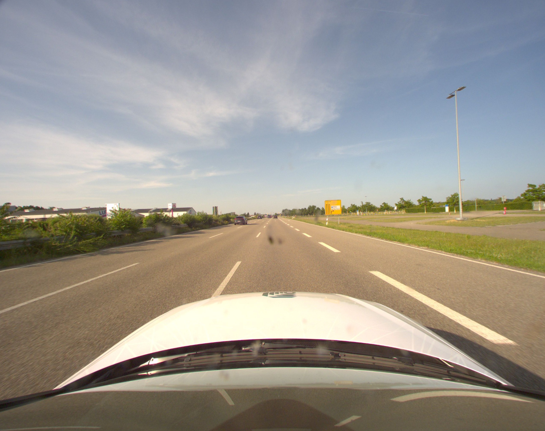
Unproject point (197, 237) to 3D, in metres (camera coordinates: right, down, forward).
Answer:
(-6.12, 1.76, 15.91)

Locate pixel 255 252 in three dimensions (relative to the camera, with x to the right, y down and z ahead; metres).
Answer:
(-0.88, 1.60, 8.54)

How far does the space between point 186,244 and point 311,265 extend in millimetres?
8077

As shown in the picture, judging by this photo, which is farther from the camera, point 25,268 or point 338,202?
point 338,202

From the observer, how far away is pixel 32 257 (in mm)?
7666

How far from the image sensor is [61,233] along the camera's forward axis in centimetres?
969

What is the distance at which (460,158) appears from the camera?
31.0 meters

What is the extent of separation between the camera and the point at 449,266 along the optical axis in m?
5.83

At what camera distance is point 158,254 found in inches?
332

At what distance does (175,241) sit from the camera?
13458mm

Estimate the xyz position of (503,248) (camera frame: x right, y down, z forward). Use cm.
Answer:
(868, 130, 778)

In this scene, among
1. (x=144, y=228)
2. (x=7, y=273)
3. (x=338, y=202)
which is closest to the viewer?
(x=7, y=273)

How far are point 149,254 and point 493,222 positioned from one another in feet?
128

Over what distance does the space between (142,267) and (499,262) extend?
35.6 feet

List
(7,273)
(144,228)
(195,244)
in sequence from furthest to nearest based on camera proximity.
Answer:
(144,228) > (195,244) > (7,273)

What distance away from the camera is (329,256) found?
7608 millimetres

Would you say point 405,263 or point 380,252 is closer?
point 405,263

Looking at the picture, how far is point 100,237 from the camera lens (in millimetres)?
9692

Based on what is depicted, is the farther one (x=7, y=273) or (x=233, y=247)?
(x=233, y=247)

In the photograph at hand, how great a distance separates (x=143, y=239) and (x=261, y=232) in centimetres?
935

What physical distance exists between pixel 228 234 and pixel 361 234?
35.9 ft

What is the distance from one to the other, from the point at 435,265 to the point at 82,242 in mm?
13910

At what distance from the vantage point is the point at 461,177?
31.0 metres
